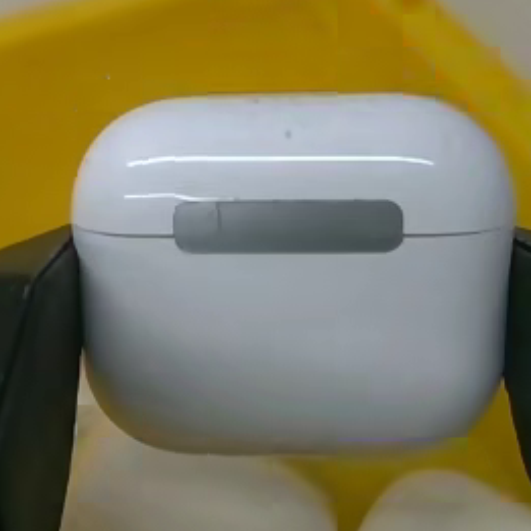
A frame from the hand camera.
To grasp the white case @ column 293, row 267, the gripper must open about 1.8 inches.
